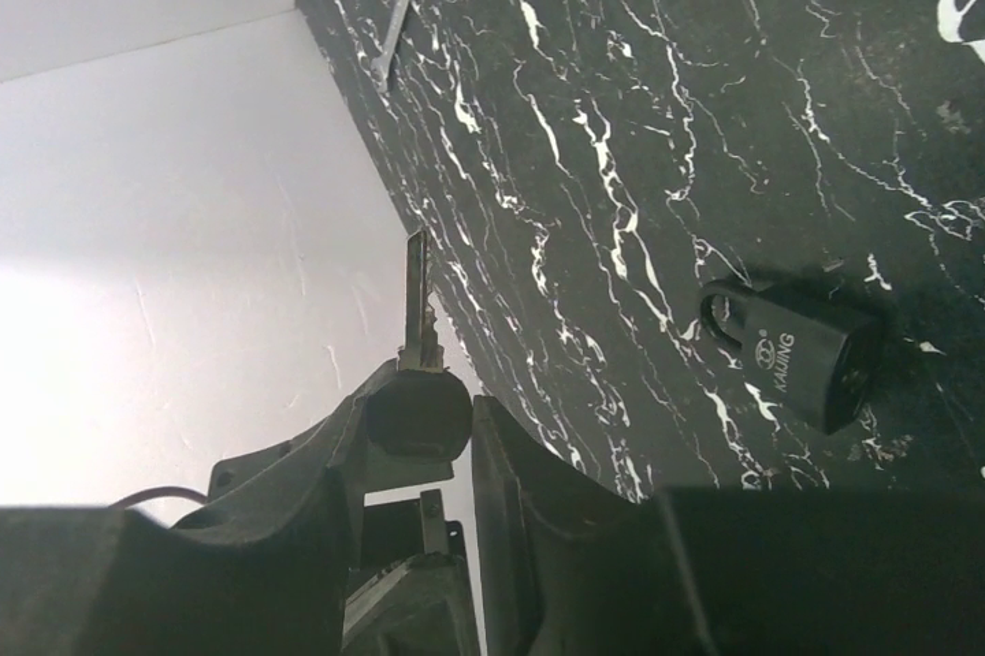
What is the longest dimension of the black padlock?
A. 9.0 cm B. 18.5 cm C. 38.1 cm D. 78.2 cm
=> A.
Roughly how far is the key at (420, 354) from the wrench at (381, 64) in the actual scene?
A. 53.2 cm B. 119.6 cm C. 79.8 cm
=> A.
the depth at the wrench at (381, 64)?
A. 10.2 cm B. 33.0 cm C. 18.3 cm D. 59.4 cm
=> D.
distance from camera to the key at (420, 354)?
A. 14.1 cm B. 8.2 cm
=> A.
